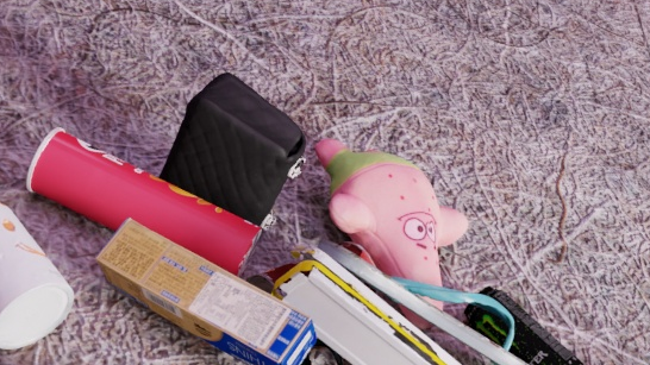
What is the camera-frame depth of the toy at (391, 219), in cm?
116.7
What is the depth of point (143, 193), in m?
1.04
